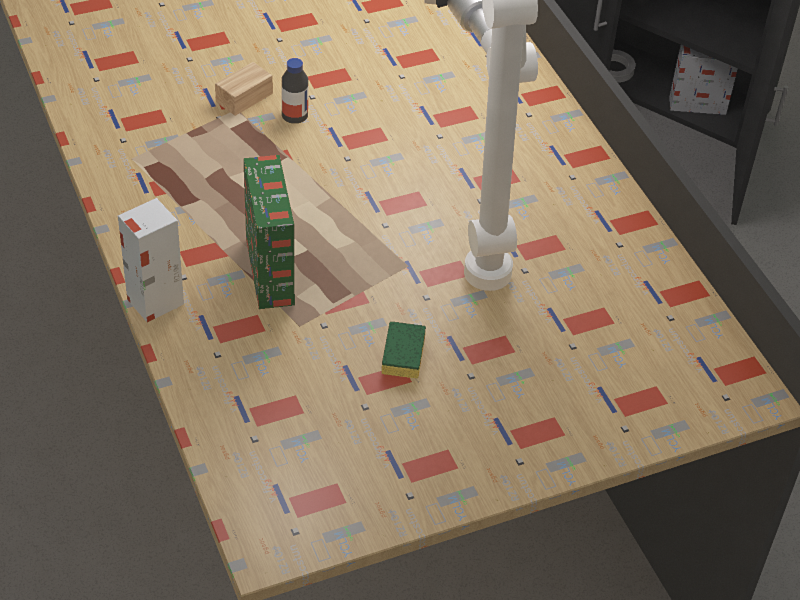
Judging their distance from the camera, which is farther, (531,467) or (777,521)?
(777,521)

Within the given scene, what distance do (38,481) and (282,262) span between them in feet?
3.577

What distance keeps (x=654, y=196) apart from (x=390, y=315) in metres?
0.565

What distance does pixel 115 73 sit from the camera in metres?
3.156

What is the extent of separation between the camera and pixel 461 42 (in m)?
3.272

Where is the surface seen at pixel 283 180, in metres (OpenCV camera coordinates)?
(-0.194, -0.199, 2.686)

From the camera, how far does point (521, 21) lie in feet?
8.042

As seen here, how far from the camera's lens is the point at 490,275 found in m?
2.781

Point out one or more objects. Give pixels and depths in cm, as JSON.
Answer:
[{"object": "box", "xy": [269, 231], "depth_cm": 261.8}, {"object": "sponge", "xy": [403, 349], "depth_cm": 266.5}]

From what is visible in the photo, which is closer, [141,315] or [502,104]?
[502,104]

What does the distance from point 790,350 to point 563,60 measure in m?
0.829

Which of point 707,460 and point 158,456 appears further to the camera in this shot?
point 158,456

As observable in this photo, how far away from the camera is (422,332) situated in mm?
2692

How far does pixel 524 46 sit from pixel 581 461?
0.664 metres

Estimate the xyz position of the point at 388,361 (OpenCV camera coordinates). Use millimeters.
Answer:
(-19, 101, 2646)

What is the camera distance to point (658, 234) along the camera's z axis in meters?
2.919

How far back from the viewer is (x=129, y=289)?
2.718 meters

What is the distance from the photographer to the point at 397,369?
2649 millimetres
